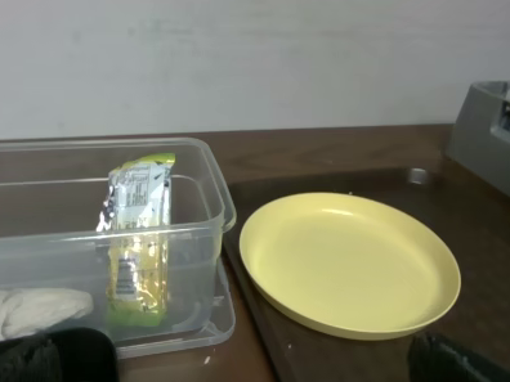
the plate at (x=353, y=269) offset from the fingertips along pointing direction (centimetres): 23.4
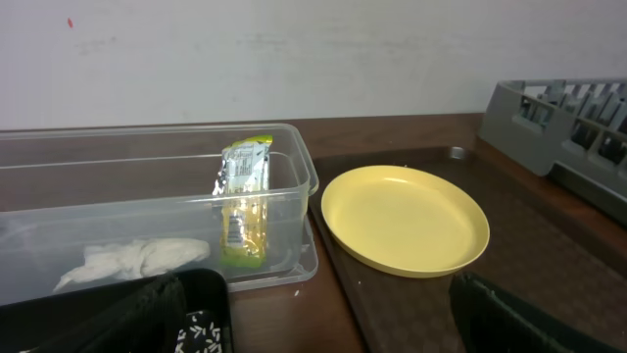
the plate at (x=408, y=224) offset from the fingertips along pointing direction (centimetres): 23.4
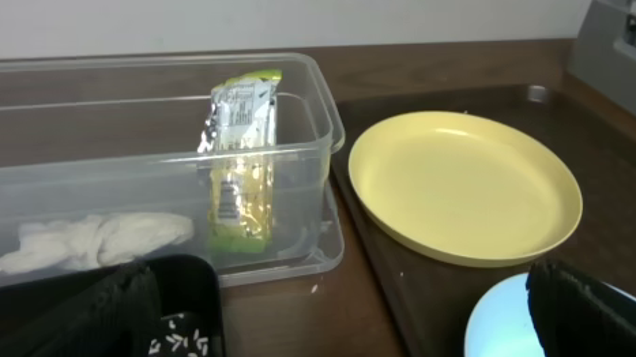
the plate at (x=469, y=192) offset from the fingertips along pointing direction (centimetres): 23.4
